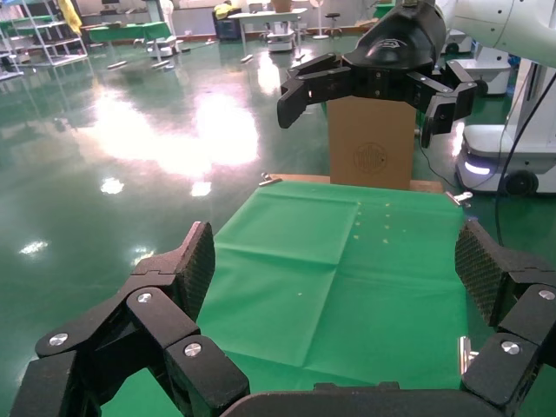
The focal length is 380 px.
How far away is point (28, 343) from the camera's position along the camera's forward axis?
1554 millimetres

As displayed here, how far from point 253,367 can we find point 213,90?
151.44 inches

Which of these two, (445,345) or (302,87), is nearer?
(302,87)

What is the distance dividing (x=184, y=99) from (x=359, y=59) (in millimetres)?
3842

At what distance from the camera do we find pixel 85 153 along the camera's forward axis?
3.015 meters

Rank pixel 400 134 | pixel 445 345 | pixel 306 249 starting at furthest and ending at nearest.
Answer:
pixel 400 134 > pixel 306 249 > pixel 445 345

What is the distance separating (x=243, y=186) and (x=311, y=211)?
1467 millimetres

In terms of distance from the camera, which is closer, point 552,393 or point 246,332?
point 246,332

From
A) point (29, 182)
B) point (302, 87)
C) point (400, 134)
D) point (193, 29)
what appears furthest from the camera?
point (193, 29)

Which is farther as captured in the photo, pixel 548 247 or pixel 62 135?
pixel 62 135

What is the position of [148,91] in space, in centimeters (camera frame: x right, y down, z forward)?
(-138.9, -126.1, 421.1)

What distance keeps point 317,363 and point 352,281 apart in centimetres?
20.4

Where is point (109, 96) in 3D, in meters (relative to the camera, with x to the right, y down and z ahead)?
(-1.765, -1.175, 4.135)

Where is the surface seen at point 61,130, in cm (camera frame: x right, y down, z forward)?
(-186.3, -67.2, 342.6)

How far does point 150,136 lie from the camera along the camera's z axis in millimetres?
3180

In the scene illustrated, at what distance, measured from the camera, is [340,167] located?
172.7 centimetres

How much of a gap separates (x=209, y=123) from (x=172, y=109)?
0.584 meters

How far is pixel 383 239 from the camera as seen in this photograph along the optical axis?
876mm

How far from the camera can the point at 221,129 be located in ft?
10.507

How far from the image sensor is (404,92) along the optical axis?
0.303m

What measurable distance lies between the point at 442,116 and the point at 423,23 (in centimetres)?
14.0

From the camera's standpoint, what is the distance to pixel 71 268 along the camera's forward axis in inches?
75.62

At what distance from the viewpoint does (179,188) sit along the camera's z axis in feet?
8.081
